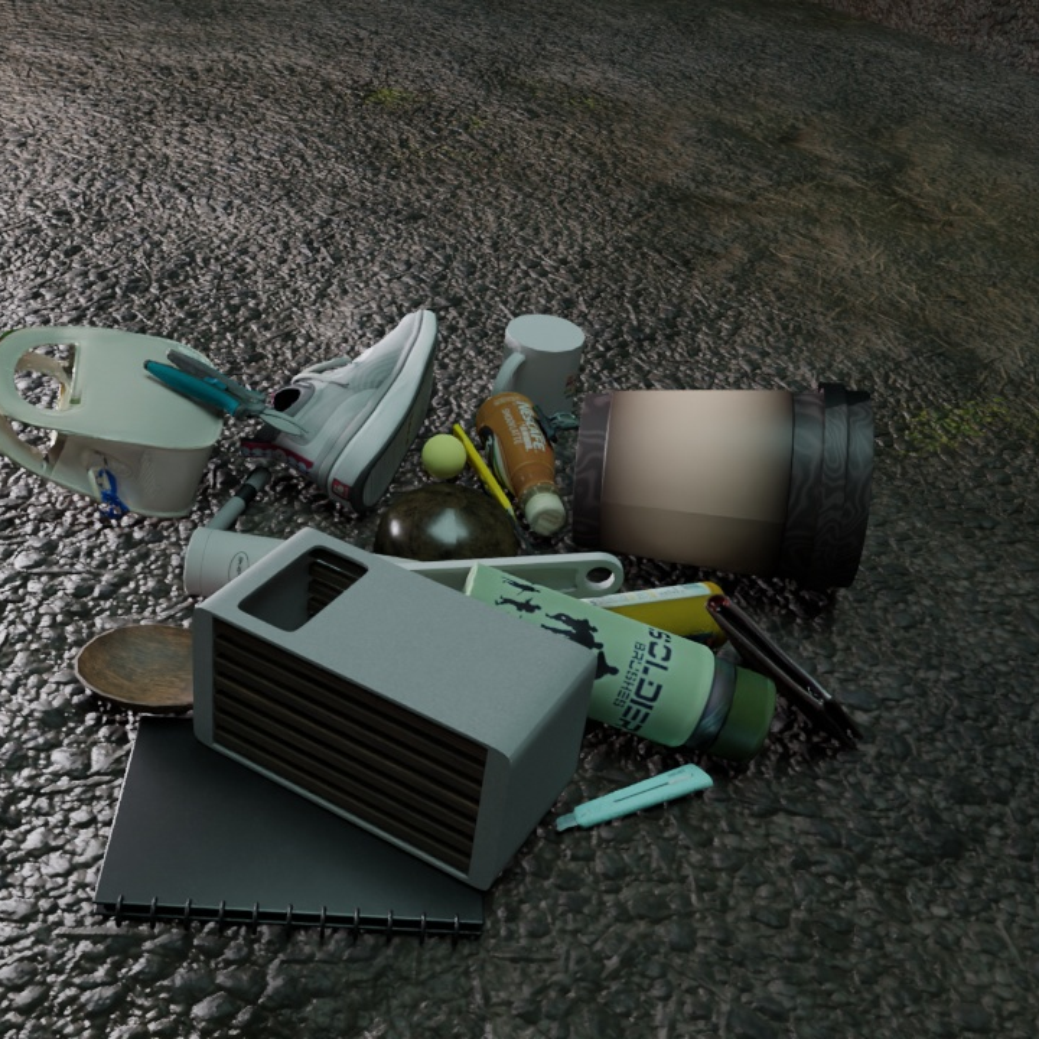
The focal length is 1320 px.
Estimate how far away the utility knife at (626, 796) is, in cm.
89.5
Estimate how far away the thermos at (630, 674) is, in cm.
92.7
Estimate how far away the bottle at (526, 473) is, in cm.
117.6
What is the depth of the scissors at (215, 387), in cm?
111.6
